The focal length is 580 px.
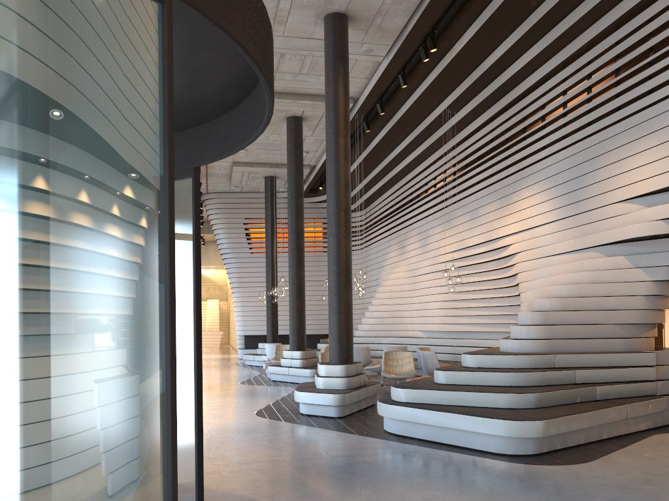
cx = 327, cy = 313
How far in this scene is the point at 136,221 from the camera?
178 cm

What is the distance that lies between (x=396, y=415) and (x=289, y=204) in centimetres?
753

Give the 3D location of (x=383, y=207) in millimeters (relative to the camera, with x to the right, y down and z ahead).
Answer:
(1781, -3342, 18316)

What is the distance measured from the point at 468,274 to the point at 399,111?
12.6ft

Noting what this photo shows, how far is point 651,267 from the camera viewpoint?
729 cm

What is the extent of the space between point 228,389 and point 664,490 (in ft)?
28.0

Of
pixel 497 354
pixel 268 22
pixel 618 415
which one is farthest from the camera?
pixel 497 354

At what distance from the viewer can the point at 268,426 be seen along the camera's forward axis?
293 inches

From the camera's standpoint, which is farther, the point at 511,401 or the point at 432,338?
the point at 432,338

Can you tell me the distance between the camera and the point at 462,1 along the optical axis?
8.56 m

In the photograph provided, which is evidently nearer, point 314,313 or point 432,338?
point 432,338

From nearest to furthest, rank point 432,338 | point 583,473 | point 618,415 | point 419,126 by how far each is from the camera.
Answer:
1. point 583,473
2. point 618,415
3. point 419,126
4. point 432,338

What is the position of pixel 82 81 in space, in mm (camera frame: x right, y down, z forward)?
(-708, -667, 1662)

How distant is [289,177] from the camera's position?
13.0 metres

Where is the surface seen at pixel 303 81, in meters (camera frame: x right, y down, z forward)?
(-0.48, -4.61, 11.45)

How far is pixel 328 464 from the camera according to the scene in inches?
212

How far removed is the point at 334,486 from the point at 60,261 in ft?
11.6

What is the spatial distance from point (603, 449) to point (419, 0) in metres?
6.62

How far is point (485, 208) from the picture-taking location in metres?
11.3

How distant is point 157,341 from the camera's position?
1835 mm

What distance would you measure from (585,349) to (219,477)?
4875 millimetres

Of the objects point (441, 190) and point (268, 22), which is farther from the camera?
point (441, 190)

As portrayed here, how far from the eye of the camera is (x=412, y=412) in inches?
254
